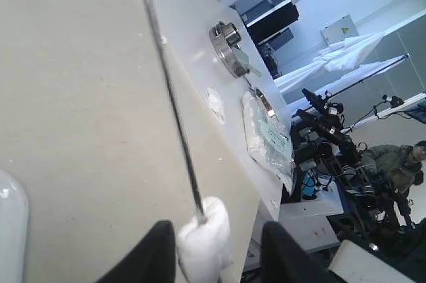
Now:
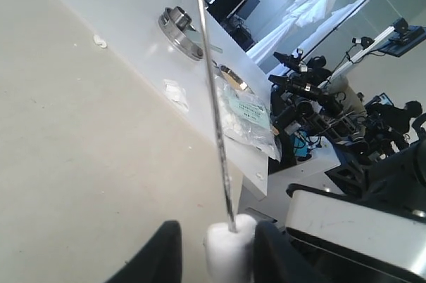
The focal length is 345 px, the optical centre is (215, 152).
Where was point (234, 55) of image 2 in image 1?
[265, 81]
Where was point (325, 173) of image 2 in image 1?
[327, 217]
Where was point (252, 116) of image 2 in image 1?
[277, 144]
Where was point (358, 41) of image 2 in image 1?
[388, 99]
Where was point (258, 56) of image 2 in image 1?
[282, 87]
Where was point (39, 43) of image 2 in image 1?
[112, 24]
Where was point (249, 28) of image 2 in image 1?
[277, 59]
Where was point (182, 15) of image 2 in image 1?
[234, 32]
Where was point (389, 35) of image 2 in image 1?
[419, 101]
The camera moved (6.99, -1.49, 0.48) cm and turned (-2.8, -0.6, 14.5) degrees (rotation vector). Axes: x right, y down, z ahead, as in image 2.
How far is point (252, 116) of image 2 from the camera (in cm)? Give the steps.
In image 1: (277, 144)
Lens distortion: small
Corrected for the turn = (277, 144) rotated by (2.8, 0.6, -14.5) degrees = (275, 111)
Shift in x = 275 - 252 = 23 px
Pixels from centre = 275 - 215 = 60 px
Depth = (focal length × move right - pixels from centre × move ahead) / shift = (345 × 6.99 - 60 × 0.48) / 23 = (2411.55 - 28.8) / 23 = 2382.75 / 23 = 103.6 cm
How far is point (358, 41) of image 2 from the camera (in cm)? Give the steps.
In image 1: (388, 99)
Lens distortion: small
Corrected for the turn = (388, 99) rotated by (2.8, 0.6, -14.5) degrees = (373, 38)
Shift in x = 373 - 358 = 15 px
Pixels from centre = 373 - 215 = 158 px
Depth = (focal length × move right - pixels from centre × move ahead) / shift = (345 × 6.99 - 158 × 0.48) / 15 = (2411.55 - 75.84) / 15 = 2335.71 / 15 = 155.7 cm
